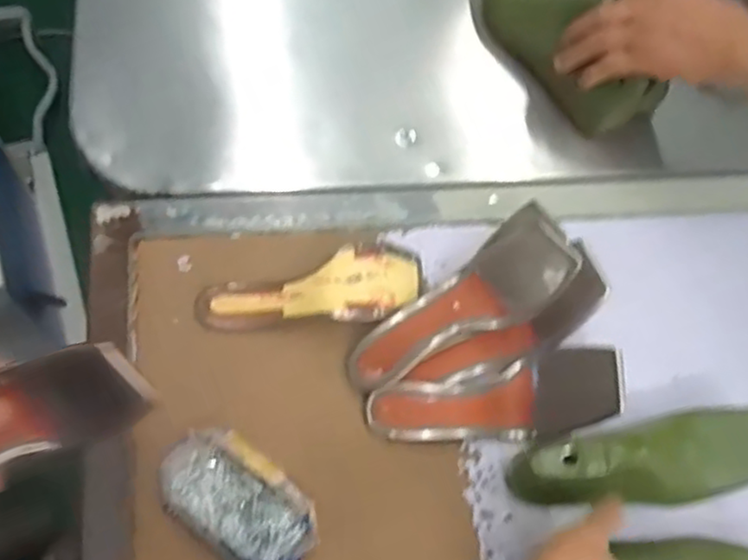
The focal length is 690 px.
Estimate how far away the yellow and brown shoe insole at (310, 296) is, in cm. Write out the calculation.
Edge pixels: (200, 297), (421, 286)
Actual span ~ 20.7 cm
Span in the image = sqrt((421 - 200)**2 + (297 - 286)**2) = 221 px
Distance from the camera = focal length * actual span / span in the image = 690 * 20.7 / 221 = 64.6 cm
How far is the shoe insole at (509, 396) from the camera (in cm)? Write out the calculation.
Edge pixels: (370, 429), (621, 376)
Actual span ~ 22.8 cm
Span in the image = sqrt((621 - 370)**2 + (429 - 376)**2) = 257 px
Distance from the camera = focal length * actual span / span in the image = 690 * 22.8 / 257 = 61.2 cm
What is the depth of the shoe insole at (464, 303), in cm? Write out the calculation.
Edge pixels: (365, 395), (564, 232)
Actual span ~ 23.5 cm
Span in the image = sqrt((564 - 365)**2 + (395 - 232)**2) = 257 px
Distance from the camera = focal length * actual span / span in the image = 690 * 23.5 / 257 = 63.1 cm
